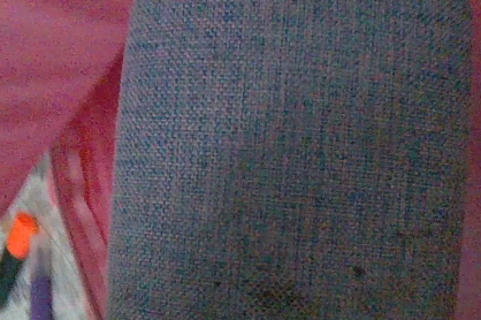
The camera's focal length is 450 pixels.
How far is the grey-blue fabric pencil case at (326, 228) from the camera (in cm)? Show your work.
Physical span ≈ 5.3 cm
Endpoints: (112, 218), (460, 235)
Span in the image = √((460 - 112)² + (235 - 218)²) = 348 px
Distance from the camera = focal length · physical span / span in the image = 450 · 5.3 / 348 = 6.9 cm
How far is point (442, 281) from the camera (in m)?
0.065
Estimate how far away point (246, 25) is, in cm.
6.5
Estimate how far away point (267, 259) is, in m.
0.064
